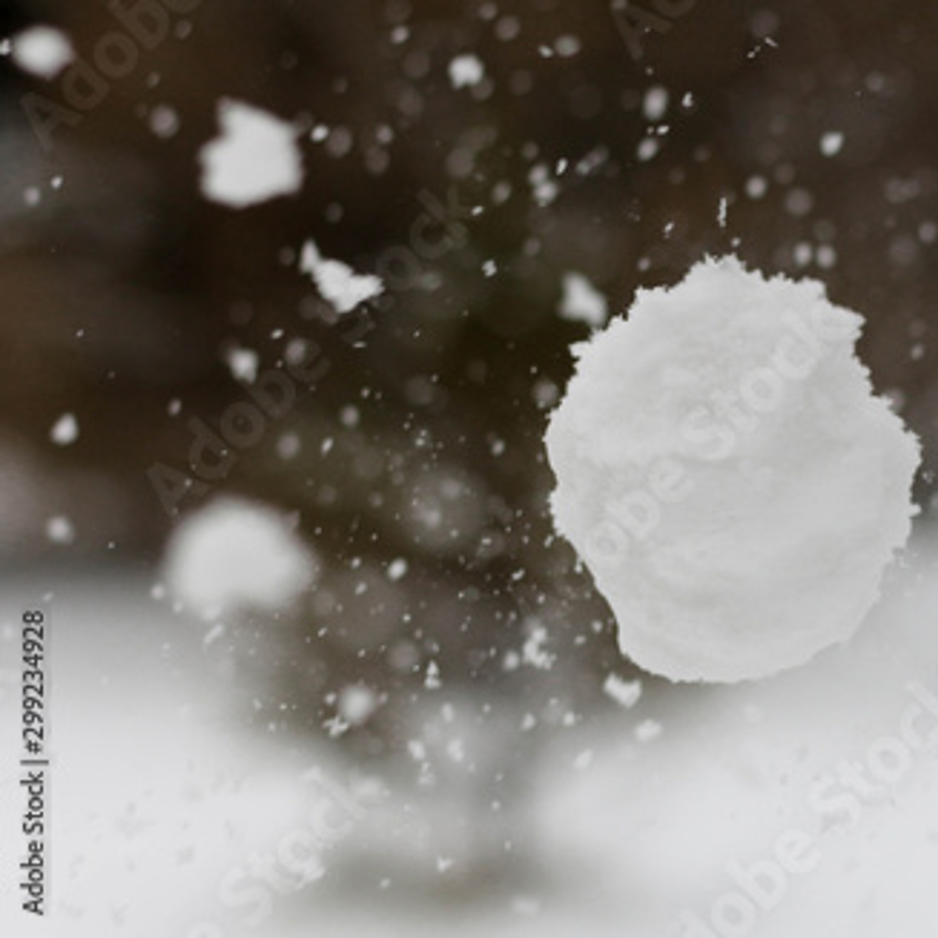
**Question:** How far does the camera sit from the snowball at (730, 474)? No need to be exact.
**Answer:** 18 inches

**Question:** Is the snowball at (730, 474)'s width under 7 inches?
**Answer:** yes

